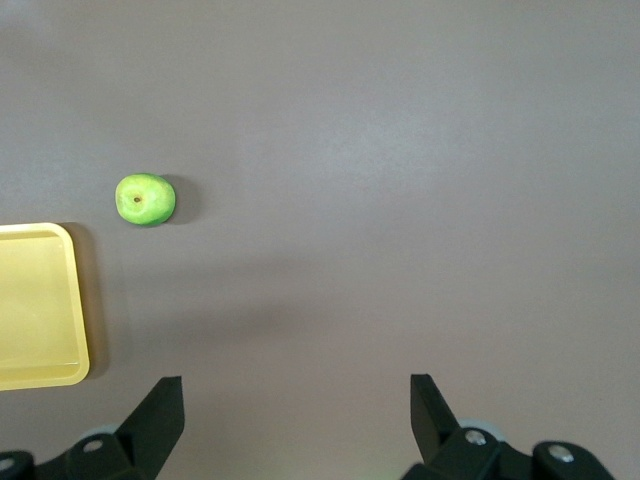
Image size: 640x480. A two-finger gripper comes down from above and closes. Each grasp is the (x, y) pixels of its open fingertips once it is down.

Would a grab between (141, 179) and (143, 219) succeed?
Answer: No

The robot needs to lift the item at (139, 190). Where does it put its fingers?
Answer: [[145, 169], [149, 229]]

